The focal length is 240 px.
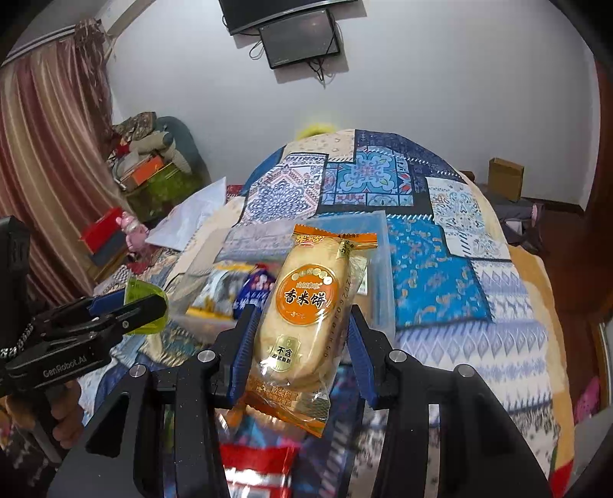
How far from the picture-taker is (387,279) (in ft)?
0.648

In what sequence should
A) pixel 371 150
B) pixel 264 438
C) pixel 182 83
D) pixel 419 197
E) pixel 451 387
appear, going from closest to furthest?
pixel 451 387, pixel 264 438, pixel 419 197, pixel 371 150, pixel 182 83

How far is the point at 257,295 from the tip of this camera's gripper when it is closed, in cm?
14.1

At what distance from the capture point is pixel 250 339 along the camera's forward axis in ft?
0.313

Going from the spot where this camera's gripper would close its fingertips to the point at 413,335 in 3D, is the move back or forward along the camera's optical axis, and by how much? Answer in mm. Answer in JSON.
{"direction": "forward", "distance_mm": 91}

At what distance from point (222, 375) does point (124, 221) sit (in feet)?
3.718

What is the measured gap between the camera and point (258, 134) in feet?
4.462

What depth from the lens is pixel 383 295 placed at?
19.4cm

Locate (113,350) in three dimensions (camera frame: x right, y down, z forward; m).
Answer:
(-0.366, 0.189, 0.331)

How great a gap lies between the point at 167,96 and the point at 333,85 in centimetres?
119.7

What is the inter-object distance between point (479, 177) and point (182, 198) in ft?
6.486

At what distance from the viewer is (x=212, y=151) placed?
4.985ft

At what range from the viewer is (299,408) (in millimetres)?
89

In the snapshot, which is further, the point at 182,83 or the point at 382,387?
the point at 182,83

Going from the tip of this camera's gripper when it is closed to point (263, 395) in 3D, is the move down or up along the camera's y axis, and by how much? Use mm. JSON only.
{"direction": "down", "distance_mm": 27}

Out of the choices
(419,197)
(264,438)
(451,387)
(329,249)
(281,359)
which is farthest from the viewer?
(419,197)

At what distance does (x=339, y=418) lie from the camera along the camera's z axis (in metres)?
0.176

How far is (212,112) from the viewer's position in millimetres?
1305

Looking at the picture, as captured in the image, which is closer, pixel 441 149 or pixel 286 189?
pixel 286 189

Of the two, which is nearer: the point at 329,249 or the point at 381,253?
the point at 329,249

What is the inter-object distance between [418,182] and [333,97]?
968mm

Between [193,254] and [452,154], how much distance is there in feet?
4.603

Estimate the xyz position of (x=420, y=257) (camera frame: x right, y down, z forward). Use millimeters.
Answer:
(166, 4, 298)

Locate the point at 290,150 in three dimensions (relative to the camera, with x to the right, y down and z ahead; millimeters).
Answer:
(-26, -279, 593)

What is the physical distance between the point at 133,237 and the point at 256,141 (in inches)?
37.42

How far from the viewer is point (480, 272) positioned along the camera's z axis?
251 mm

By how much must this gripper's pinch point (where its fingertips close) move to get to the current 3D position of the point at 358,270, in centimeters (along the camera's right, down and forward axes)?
(3.2, -2.7, 0.2)
